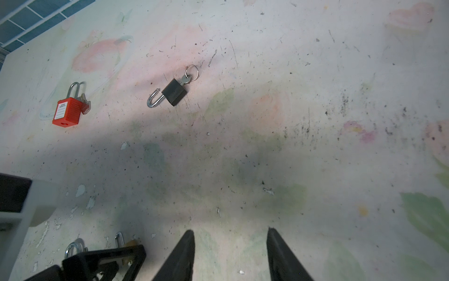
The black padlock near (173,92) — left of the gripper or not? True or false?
True
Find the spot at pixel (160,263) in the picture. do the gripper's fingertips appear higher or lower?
Higher
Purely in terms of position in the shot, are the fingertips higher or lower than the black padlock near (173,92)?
Lower
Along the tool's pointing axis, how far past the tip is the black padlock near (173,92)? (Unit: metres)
Approximately 0.175 metres
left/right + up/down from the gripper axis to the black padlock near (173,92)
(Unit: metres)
Left 0.076 metres / up 0.050 metres
